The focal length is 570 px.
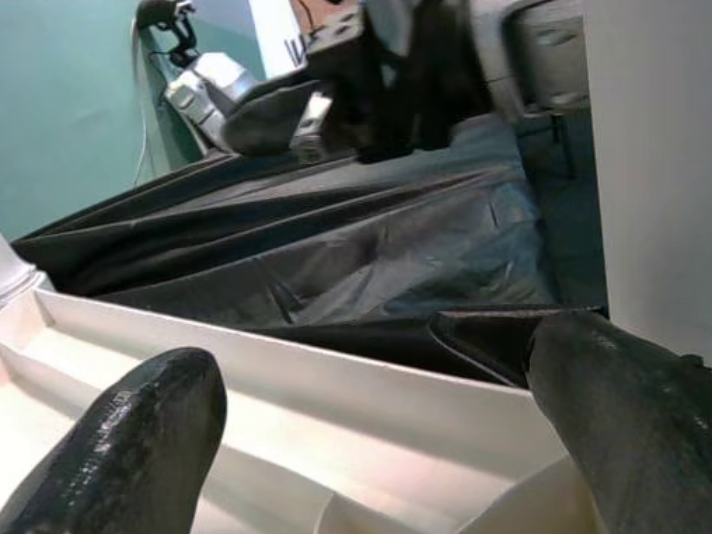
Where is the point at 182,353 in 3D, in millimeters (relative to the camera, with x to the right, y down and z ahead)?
(-29, 14, 92)

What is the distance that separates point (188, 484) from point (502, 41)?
0.199m

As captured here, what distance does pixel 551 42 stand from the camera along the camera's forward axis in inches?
8.51

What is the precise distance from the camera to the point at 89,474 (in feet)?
0.197

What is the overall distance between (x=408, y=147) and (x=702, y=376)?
19.1cm

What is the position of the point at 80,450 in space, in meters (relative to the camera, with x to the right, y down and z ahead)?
(-0.032, 0.021, 0.063)

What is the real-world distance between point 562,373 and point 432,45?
0.170 m

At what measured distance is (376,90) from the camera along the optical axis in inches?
9.44

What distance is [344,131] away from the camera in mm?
246

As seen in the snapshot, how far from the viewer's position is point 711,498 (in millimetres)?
61

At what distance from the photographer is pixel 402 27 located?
22.5 cm

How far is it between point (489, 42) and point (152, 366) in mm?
188

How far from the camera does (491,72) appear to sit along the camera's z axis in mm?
228

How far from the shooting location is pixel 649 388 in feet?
0.241

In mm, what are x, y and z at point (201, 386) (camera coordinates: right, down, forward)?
(-24, 19, 86)

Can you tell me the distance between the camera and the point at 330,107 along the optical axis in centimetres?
23.6

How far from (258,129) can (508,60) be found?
0.110 metres

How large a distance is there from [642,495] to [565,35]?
0.184 meters
